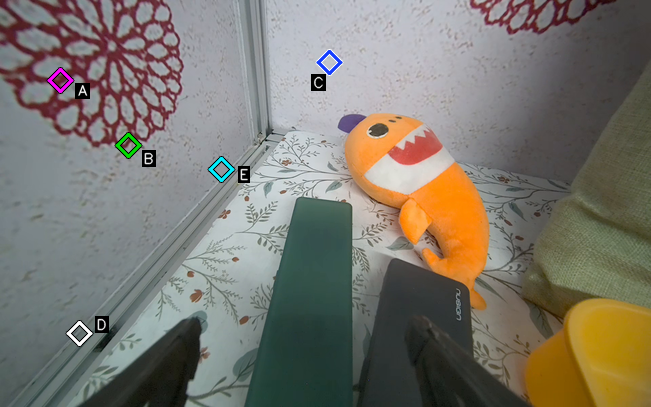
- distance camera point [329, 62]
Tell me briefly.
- Point [329, 62] has a depth from the camera of 384 millimetres.
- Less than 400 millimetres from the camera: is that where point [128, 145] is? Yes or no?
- yes
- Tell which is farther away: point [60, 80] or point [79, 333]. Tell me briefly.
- Between point [79, 333] and point [60, 80], the one that lies farther from the camera is point [79, 333].
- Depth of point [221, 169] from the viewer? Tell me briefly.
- Relative to the camera, point [221, 169] sits at a depth of 400 millimetres.
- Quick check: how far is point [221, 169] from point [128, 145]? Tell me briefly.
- From point [221, 169] to point [128, 145] it is 159 millimetres.
